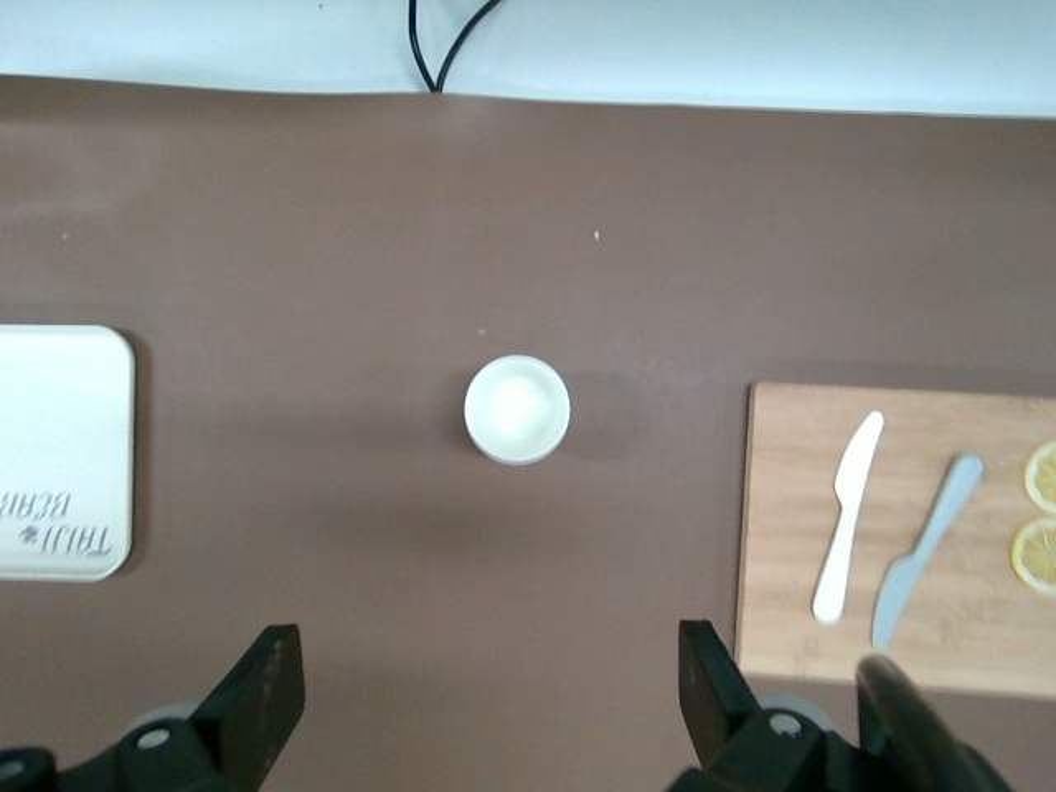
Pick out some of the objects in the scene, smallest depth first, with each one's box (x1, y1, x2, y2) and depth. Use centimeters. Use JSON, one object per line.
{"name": "white bowl", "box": [464, 355, 571, 465], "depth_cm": 48.9}
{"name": "white knife", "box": [871, 454, 983, 648], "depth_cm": 50.7}
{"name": "wooden cutting board", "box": [736, 383, 1056, 696], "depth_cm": 51.0}
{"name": "white knife", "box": [812, 411, 884, 624], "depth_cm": 51.4}
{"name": "white plastic box", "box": [0, 325, 135, 581], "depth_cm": 55.6}

